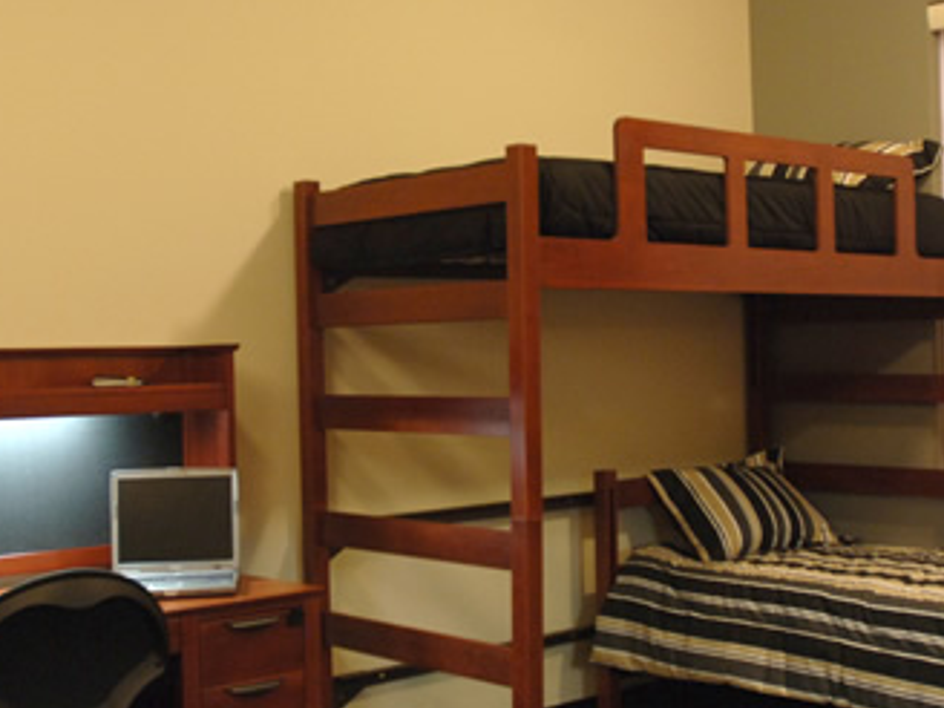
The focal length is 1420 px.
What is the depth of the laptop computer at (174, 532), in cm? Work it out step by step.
Endpoints: (110, 532), (240, 532)
Physical size ≈ 29.3 cm
Size in pixels = 240 − 110 = 130 px
Depth = focal length × physical size / size in pixels = 1420 × 29.3 / 130 = 320.0 cm
